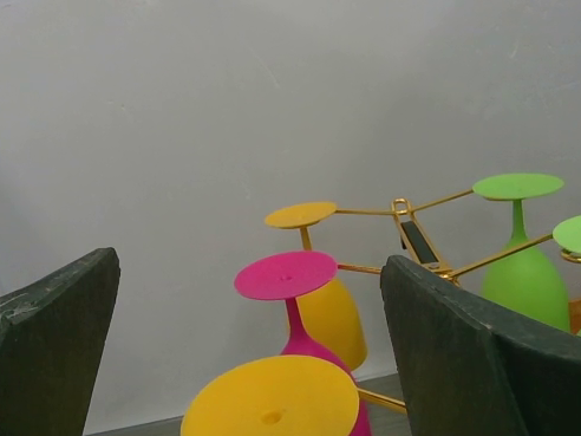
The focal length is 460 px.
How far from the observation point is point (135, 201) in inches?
23.20

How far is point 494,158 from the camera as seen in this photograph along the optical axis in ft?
1.962

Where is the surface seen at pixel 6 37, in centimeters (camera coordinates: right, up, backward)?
(-34.0, 21.7, -52.1)

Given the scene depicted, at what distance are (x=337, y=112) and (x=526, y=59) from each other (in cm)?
23.2

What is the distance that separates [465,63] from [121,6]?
41.4 centimetres

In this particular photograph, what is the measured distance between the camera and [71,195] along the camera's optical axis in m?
0.582

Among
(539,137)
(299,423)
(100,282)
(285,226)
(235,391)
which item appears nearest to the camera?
(100,282)

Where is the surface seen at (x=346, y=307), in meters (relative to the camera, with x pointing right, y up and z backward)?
(0.057, -0.091, -0.479)

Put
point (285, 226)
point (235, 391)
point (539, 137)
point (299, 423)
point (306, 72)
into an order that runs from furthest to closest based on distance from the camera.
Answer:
point (539, 137)
point (306, 72)
point (285, 226)
point (235, 391)
point (299, 423)

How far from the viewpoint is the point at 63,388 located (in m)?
0.104

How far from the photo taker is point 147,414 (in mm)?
686

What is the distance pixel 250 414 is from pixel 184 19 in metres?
0.471

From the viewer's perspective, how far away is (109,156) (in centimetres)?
57.0

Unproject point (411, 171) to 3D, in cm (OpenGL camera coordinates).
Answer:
(15.3, 5.9, -59.8)

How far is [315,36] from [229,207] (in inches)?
9.27

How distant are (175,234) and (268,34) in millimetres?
278

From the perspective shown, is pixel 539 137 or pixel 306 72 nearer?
pixel 306 72

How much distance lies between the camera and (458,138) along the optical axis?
588 mm

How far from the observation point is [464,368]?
9.5 centimetres

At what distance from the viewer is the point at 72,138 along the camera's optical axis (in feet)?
1.840

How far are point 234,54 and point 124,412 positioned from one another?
54.2 centimetres

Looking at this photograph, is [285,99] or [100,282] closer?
[100,282]
